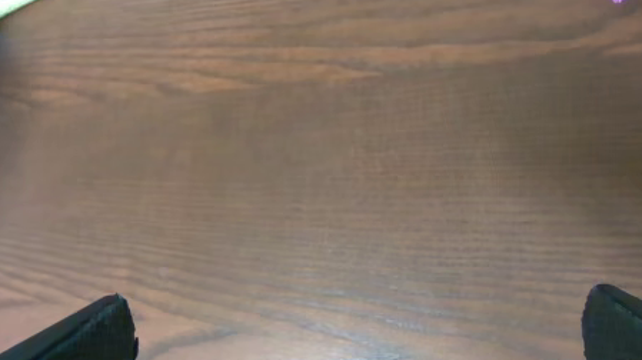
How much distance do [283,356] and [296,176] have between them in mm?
116

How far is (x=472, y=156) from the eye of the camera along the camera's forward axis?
278mm

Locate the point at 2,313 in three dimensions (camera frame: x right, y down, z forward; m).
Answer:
(-0.267, 0.112, 0.408)

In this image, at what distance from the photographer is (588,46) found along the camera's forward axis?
0.266 metres

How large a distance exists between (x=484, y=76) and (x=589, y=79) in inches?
2.41

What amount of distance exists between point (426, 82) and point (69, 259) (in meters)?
0.318

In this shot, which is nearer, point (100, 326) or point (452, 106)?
point (100, 326)

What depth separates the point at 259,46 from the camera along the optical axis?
1.239 ft

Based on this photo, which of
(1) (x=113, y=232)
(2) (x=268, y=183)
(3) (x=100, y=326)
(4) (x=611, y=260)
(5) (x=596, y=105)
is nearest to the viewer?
(3) (x=100, y=326)

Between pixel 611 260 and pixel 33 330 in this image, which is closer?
pixel 611 260

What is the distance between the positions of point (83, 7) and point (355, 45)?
33.4 centimetres

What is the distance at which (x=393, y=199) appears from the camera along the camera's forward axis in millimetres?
291

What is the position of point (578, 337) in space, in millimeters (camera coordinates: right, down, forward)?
(129, 79, 228)

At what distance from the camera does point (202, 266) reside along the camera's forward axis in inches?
13.26

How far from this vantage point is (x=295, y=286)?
0.302 metres

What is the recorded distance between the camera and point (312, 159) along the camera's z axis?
12.79 inches

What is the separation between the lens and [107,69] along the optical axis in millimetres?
450

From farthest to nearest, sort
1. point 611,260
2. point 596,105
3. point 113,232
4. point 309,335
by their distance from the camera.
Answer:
point 113,232, point 309,335, point 596,105, point 611,260

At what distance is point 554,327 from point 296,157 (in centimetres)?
19.1

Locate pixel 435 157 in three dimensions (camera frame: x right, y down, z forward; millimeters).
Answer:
(72, -14, 288)

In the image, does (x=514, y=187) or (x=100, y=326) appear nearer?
(x=100, y=326)

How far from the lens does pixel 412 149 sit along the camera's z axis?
29.5 cm

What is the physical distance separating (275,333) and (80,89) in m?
0.317
